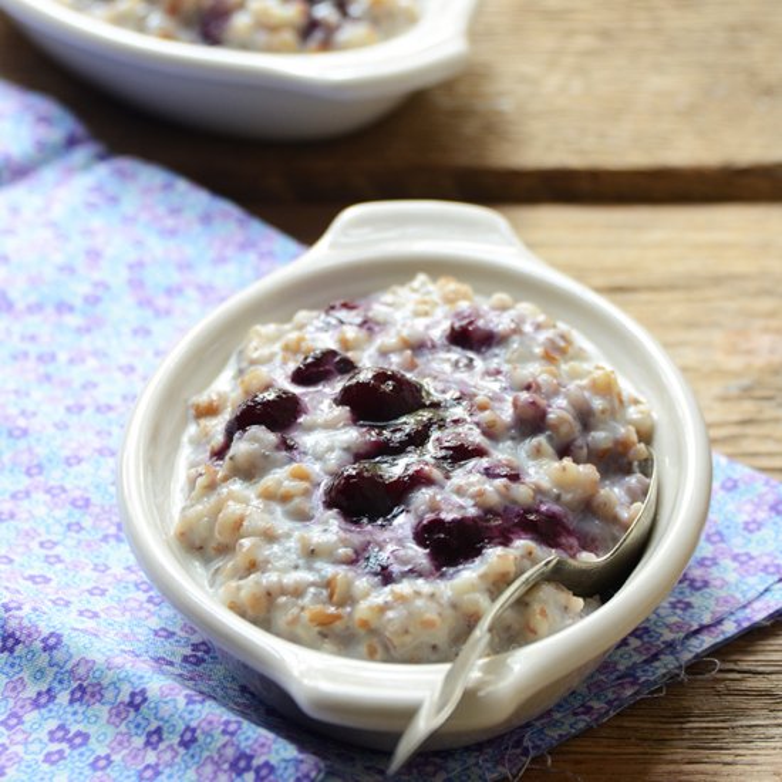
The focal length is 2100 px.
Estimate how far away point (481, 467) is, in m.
0.40
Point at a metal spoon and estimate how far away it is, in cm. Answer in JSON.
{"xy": [553, 570], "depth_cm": 38.3}
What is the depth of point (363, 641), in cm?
37.6
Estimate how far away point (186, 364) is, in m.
0.44
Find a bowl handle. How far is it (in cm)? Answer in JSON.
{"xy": [420, 229], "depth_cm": 48.2}
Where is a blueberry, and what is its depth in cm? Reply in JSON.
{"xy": [373, 489], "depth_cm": 39.2}
